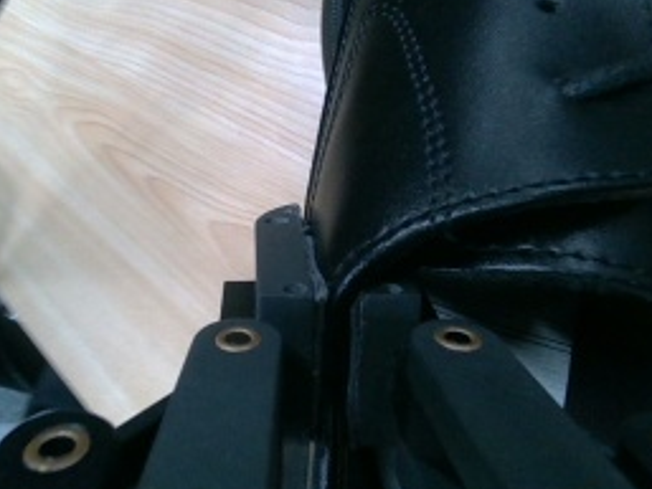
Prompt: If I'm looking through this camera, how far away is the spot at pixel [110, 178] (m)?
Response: 0.333 meters.

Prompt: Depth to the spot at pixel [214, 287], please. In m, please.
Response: 0.281 meters.

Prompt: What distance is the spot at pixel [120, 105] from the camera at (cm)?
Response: 34.3 centimeters.

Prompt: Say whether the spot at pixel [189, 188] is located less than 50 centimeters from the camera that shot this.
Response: Yes.

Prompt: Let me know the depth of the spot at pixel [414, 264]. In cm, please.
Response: 8.6 centimeters.

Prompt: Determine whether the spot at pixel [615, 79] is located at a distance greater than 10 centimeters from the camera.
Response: No.

